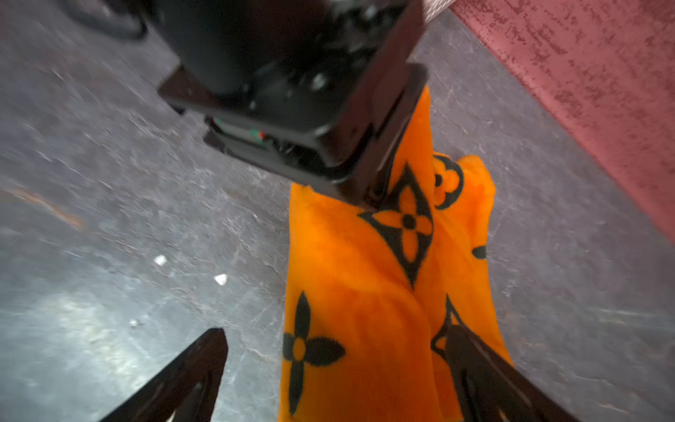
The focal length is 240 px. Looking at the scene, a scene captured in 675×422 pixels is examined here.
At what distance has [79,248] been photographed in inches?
7.10

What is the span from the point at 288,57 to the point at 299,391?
14.7 centimetres

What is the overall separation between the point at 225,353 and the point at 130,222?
0.528 feet

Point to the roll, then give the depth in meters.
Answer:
(365, 292), 0.134 meters

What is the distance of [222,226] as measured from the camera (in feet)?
0.69

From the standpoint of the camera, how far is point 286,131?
0.07 m

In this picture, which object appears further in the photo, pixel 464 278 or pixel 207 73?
pixel 464 278

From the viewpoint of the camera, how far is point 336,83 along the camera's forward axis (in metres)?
0.07

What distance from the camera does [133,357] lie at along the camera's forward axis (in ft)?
0.57

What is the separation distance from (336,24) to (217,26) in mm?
39

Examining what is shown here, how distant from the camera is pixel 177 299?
18.8 cm

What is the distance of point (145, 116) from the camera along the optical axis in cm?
21.6

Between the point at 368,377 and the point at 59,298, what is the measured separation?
8.76 inches

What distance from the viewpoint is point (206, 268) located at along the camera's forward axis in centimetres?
19.9

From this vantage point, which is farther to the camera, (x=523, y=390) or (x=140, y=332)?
(x=140, y=332)

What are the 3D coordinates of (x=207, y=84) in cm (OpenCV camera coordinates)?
(-4.2, -3.8, 7.8)

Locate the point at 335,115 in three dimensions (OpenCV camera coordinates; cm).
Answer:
(0.1, -2.3, 6.2)

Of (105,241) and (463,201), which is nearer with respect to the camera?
(105,241)
